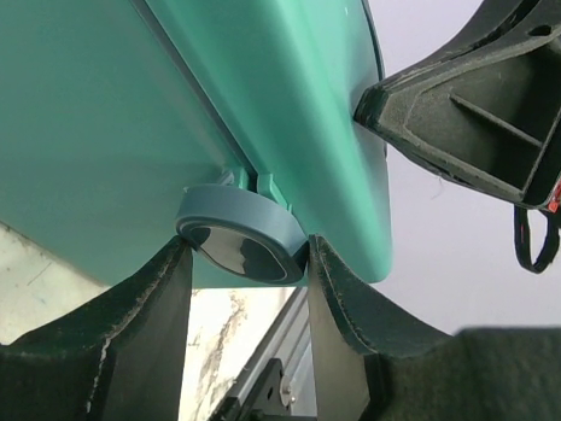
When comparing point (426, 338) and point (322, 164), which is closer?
point (426, 338)

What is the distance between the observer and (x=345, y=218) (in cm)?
16.5

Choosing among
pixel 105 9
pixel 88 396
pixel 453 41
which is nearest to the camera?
pixel 88 396

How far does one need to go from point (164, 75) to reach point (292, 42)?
1.22 inches

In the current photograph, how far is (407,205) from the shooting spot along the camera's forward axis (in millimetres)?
627

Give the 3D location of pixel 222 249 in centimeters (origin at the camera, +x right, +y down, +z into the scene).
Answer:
(-1.7, 1.1, 14.2)

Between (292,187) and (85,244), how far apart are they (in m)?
0.110

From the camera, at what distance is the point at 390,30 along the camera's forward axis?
22.73 inches

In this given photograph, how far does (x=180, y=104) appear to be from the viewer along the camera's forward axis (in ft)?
0.388

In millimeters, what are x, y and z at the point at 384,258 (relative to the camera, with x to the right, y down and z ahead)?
(44, 20, 201)

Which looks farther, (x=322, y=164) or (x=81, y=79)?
(x=322, y=164)

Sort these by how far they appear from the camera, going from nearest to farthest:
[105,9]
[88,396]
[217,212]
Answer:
[88,396], [105,9], [217,212]

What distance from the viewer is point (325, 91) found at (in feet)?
0.399

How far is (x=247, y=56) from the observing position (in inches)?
4.09

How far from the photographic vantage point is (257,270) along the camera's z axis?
15.1cm

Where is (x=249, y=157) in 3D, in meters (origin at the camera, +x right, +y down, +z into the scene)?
(-0.009, -0.015, 0.133)

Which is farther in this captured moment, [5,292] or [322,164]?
[5,292]

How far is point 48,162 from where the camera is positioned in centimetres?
14.9

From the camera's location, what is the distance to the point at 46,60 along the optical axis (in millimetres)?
110

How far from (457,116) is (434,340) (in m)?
0.125

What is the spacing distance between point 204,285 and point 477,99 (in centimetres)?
14.4

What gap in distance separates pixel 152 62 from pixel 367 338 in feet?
0.250

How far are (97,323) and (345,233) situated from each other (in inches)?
4.28
